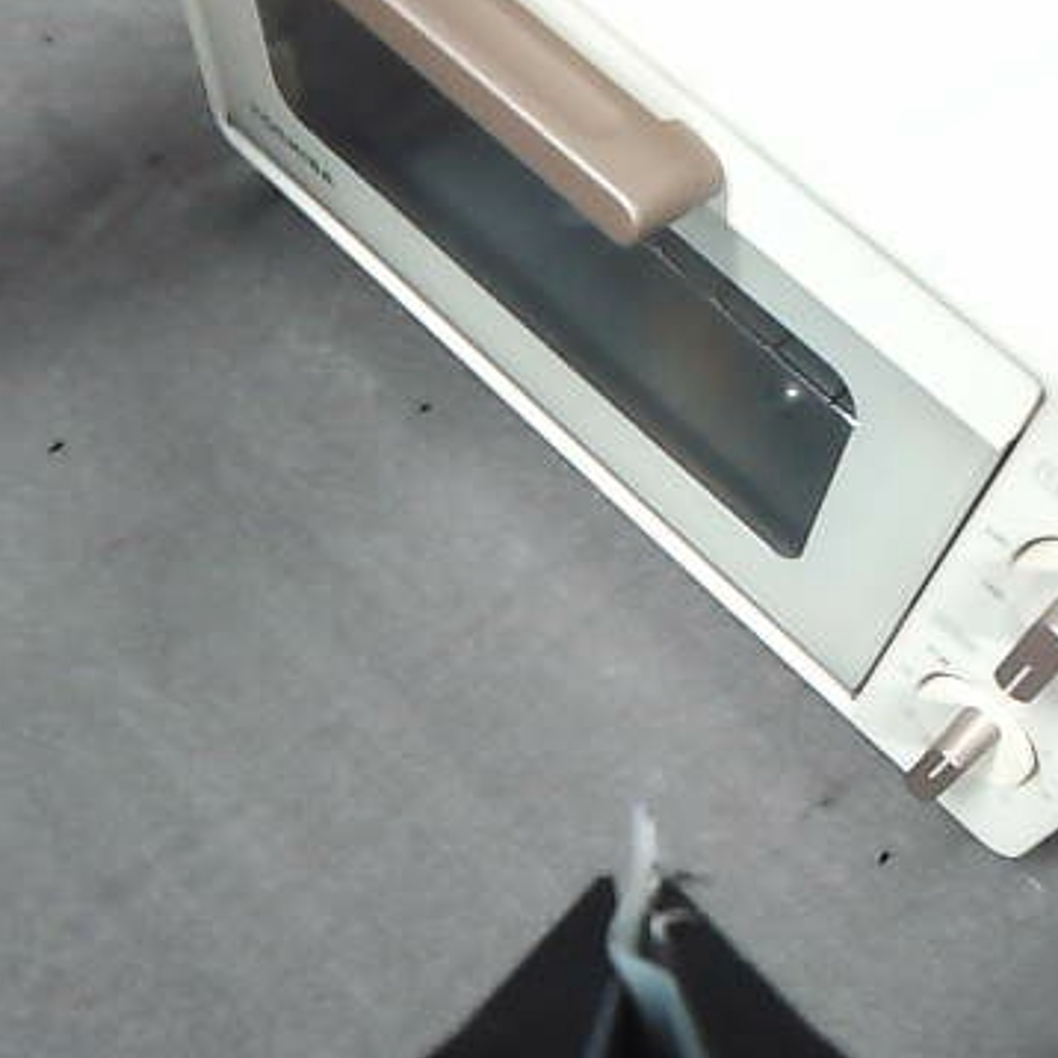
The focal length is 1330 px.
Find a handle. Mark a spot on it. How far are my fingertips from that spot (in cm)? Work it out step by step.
Where the fingertips would meet: at (637, 909), depth ≈ 13.4 cm
Handle: at (630, 169), depth ≈ 26.4 cm
Ahead = object depth - fingertip depth = 26.4 - 13.4 = 13.0 cm
Right of the fingertips ≈ -0.1 cm
Down from the fingertips ≈ -12.1 cm
Distance = sqrt(ahead^2 + right^2 + down^2) = sqrt(13.0^2 + (-0.1)^2 + (-12.1)^2) = 17.8 cm
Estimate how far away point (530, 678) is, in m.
0.43
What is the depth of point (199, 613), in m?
0.42
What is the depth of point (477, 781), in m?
0.41
